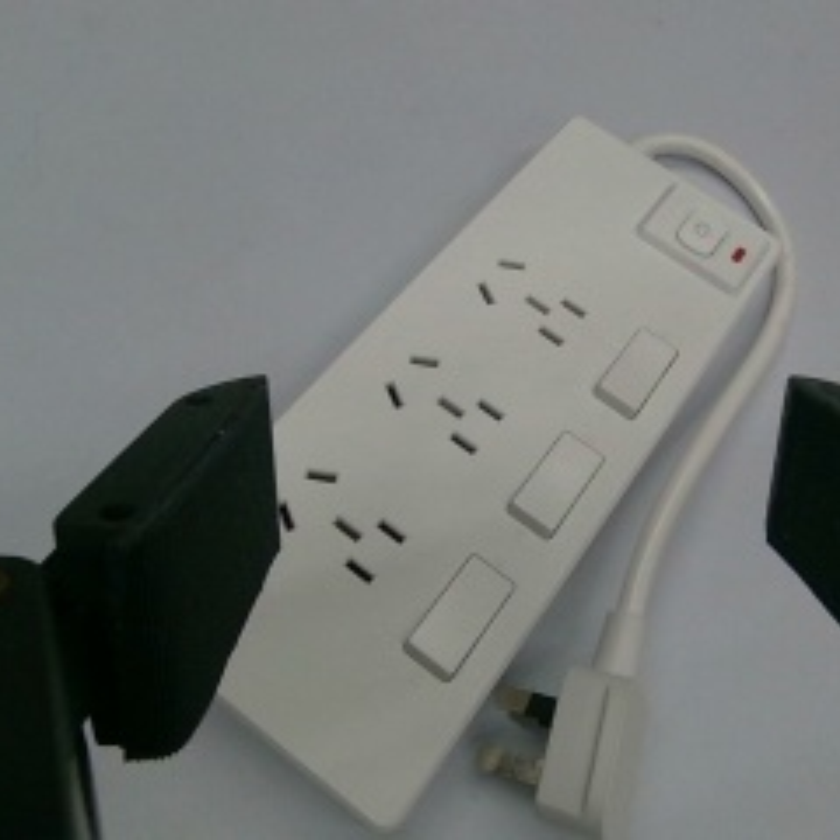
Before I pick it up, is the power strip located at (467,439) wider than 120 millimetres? no
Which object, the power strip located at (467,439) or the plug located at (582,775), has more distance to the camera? The power strip is the more distant one.
